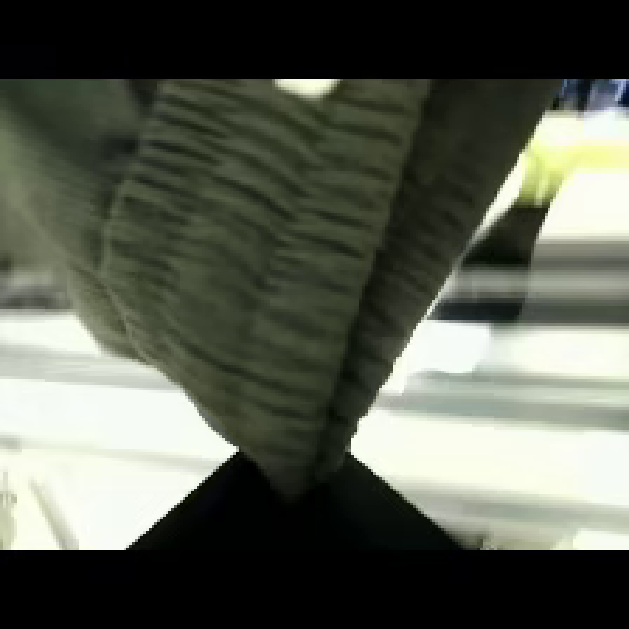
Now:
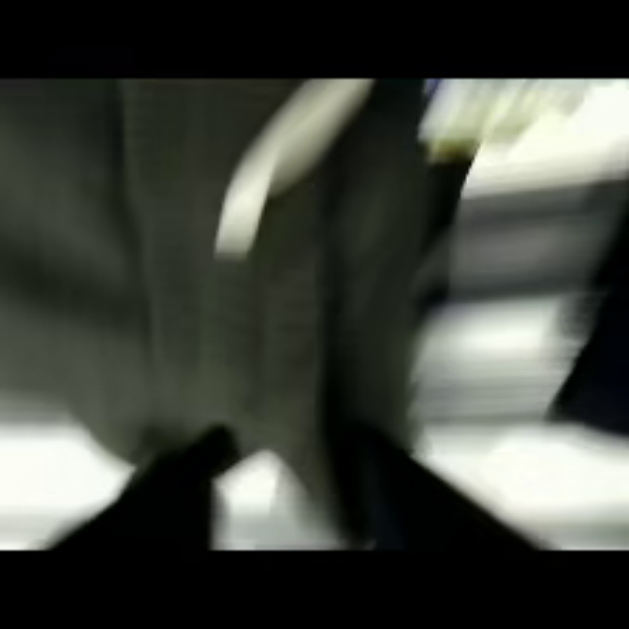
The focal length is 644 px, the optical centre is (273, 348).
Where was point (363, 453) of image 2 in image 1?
on the gripper
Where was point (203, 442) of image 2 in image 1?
on the gripper
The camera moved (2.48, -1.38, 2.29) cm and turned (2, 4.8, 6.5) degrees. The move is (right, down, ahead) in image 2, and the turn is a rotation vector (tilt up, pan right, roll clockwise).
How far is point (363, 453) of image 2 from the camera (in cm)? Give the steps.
Match in image 1: it moves with the camera, so can't triangulate
Depth by eye: about 14.9 cm
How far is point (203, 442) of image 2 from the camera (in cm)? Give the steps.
Match in image 1: it moves with the camera, so can't triangulate
Depth by eye: about 14.8 cm
